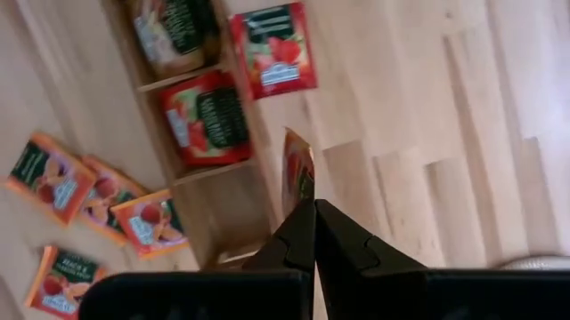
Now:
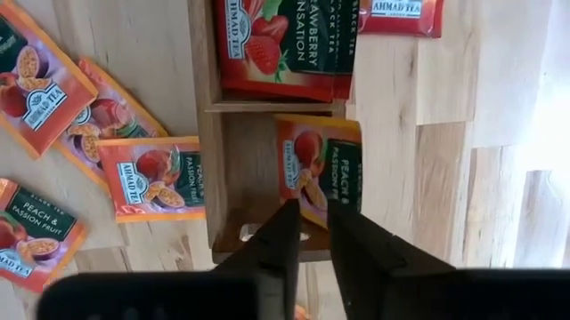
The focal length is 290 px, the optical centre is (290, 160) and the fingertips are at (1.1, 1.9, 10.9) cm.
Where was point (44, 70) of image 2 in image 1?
[62, 171]
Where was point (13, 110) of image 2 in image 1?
[47, 199]
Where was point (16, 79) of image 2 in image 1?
[46, 179]
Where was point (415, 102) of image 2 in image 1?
[316, 134]
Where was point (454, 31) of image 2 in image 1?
[328, 80]
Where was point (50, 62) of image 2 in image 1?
[64, 165]
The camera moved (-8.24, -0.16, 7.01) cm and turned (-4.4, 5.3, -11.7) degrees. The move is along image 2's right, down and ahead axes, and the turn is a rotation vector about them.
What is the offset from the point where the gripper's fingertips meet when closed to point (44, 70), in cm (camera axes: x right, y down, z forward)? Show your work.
In image 1: (62, 171)
Lens distortion: small, but the point shifts too little to triangulate reliably
Estimated depth ≈ 17.8 cm
Right of the camera ≈ -15.3 cm
Down from the camera ≈ -5.6 cm
Offset = (right, down, depth) − fingertips = (-15.3, -5.6, 17.8) − (1.1, 1.9, 10.9) = (-16.4, -7.5, 6.9) cm
Between the fingers? no
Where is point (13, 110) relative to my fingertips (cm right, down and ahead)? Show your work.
In image 1: (47, 199)
Lens distortion: small, but the point shifts too little to triangulate reliably
Estimated depth ≈ 18.2 cm
Right of the camera ≈ -17.6 cm
Down from the camera ≈ -3.2 cm
Offset = (right, down, depth) − fingertips = (-17.6, -3.2, 18.2) − (1.1, 1.9, 10.9) = (-18.7, -5.1, 7.3) cm
Between the fingers? no
